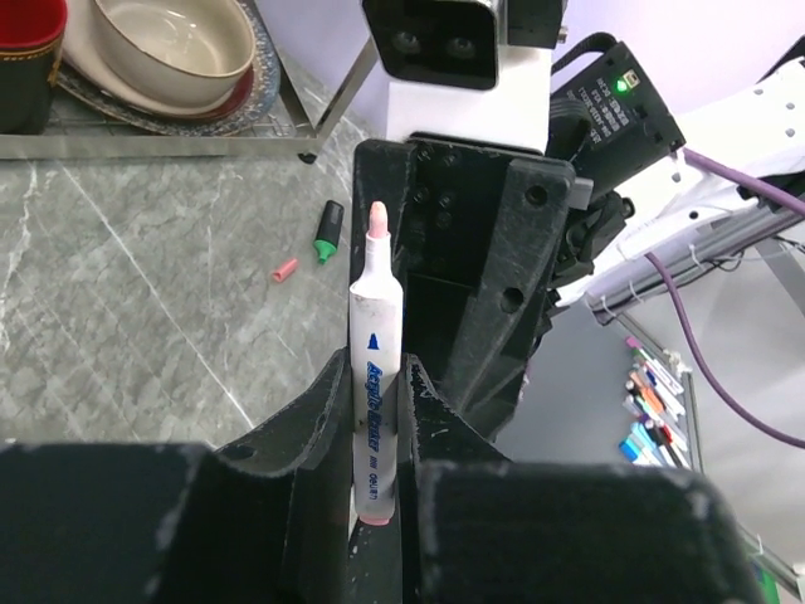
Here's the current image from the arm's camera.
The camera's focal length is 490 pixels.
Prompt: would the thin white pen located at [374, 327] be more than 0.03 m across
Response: no

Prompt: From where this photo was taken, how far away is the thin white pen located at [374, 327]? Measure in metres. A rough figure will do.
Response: approx. 0.12 m

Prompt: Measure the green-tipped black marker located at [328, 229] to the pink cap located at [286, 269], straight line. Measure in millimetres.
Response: approx. 81 mm

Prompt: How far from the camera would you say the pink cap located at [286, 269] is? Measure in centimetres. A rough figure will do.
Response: approx. 51 cm

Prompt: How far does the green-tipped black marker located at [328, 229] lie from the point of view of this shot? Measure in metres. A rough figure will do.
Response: approx. 0.56 m

